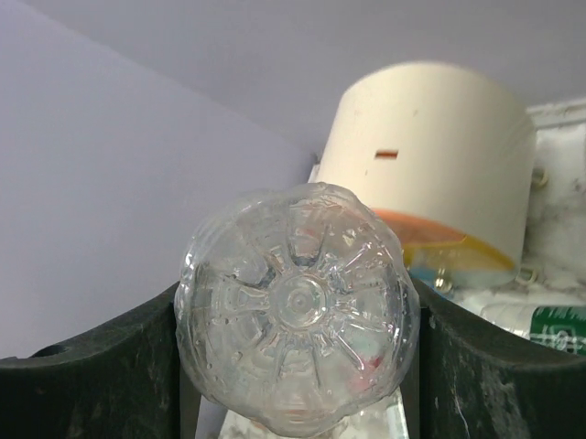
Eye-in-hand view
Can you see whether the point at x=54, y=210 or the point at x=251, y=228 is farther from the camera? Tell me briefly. The point at x=54, y=210 is further.
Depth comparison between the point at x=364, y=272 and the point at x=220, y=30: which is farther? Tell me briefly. The point at x=220, y=30 lies farther out.
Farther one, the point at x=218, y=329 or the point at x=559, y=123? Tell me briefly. The point at x=559, y=123 is the farther one.
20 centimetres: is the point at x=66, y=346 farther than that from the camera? no
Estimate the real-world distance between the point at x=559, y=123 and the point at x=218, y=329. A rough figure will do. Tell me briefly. About 55 centimetres apart.
